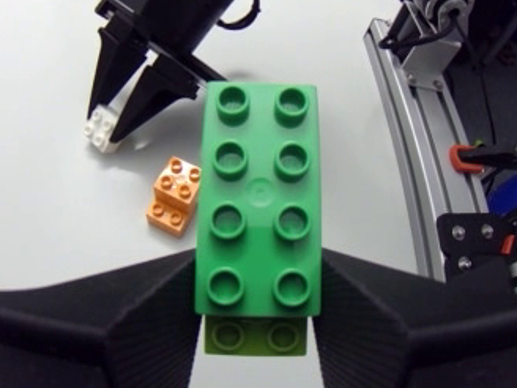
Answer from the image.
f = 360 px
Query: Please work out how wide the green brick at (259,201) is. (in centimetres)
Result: 3 centimeters
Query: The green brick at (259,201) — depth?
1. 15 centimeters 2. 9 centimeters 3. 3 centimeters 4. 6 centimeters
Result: 2. 9 centimeters
